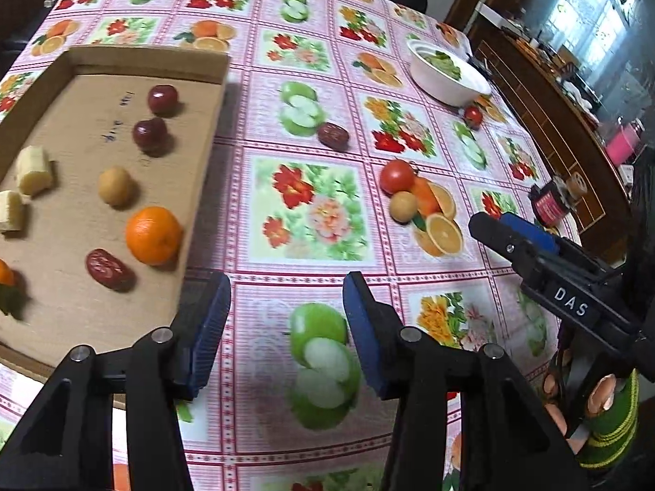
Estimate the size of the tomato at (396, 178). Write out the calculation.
True size: about 2.8 cm
Edge pixels: (392, 160), (400, 191)
Size in the image = sqrt((400 - 392)^2 + (191 - 160)^2) = 32 px
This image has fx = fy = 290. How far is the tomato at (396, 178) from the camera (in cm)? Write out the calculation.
Depth = focal length * true size / size in the image = 290 * 2.8 / 32 = 25.4 cm
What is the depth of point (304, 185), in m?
0.242
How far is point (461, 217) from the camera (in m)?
0.265
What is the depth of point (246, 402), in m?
0.144
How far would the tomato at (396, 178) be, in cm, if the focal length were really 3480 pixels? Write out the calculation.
Depth = focal length * true size / size in the image = 3480 * 2.8 / 32 = 304.5 cm
